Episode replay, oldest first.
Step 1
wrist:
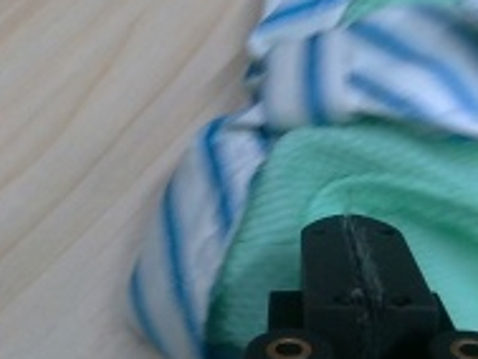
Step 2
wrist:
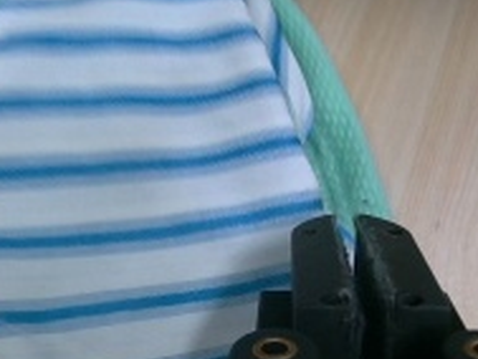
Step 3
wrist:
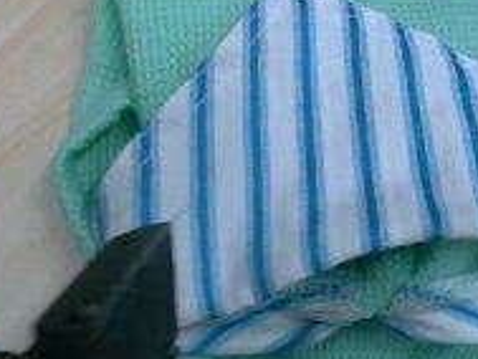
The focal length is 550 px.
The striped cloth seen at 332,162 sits 13.4 cm from the camera.
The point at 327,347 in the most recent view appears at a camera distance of 14.0 cm.
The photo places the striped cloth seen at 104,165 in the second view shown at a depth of 12.0 cm.
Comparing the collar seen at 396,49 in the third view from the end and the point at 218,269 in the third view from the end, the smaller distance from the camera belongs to the point at 218,269 in the third view from the end.
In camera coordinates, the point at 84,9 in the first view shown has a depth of 18.3 cm.
